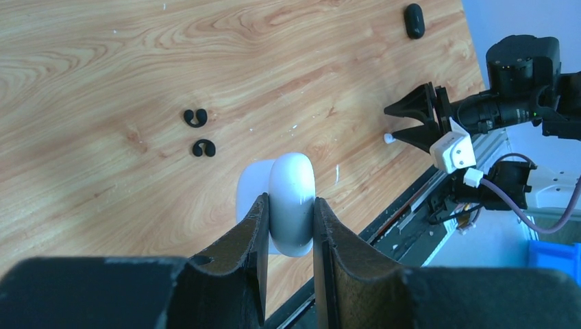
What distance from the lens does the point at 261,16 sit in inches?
16.13

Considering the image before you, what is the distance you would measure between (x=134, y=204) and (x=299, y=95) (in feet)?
0.864

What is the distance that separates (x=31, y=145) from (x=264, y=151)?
24.4cm

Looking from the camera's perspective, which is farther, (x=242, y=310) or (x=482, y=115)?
(x=482, y=115)

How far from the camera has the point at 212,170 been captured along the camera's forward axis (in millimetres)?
369

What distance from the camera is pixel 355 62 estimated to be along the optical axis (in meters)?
0.506

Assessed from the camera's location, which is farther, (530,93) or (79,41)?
(530,93)

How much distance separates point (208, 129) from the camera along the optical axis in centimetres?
36.7

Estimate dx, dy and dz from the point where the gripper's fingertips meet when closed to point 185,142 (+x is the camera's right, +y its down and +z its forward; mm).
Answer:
(-130, -46, 202)

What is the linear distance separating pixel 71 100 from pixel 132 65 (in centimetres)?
7.0

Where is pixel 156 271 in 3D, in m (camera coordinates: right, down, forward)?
(-0.016, 0.012, 0.034)

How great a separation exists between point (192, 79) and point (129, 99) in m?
0.075

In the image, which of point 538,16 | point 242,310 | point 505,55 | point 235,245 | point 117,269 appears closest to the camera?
point 117,269

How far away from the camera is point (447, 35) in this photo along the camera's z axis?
26.13 inches

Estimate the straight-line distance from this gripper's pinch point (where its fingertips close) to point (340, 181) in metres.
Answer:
0.341

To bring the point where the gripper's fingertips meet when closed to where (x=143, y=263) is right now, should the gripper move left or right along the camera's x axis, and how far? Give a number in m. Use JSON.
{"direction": "left", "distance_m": 0.017}

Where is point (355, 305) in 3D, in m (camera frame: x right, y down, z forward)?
(0.011, 0.026, 0.055)

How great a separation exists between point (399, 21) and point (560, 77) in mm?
294

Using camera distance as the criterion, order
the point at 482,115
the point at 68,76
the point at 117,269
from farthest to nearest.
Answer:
the point at 482,115
the point at 68,76
the point at 117,269

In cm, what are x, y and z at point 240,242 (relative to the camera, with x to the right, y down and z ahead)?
(-1.6, 2.2, 8.8)

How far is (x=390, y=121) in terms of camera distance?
55.3cm

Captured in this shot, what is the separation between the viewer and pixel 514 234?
32.46 inches

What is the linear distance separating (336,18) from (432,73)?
0.271 m

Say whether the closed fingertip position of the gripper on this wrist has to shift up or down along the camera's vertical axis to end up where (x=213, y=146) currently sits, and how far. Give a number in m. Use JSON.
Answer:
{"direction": "up", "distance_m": 0.043}

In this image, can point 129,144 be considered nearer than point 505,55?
Yes

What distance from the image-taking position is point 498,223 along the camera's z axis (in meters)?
0.772

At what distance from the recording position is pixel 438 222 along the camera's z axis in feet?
2.002
